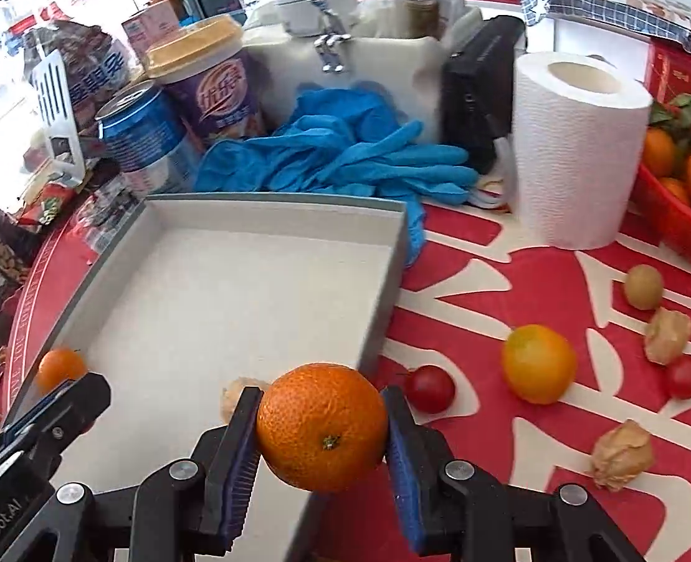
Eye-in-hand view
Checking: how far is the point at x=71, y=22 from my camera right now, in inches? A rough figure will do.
Seen from the camera, the point at x=71, y=22 lies at a depth of 10 in.
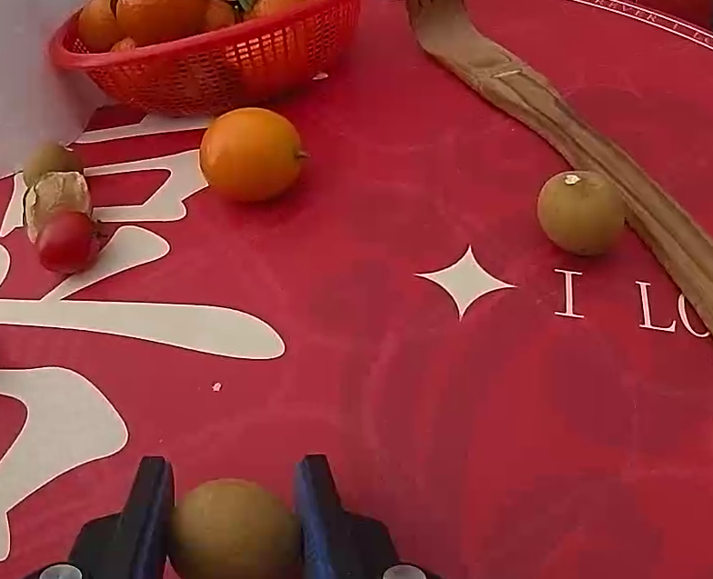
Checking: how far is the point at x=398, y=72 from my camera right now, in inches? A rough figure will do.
Seen from the camera, the point at x=398, y=72 lies at a depth of 10 in.
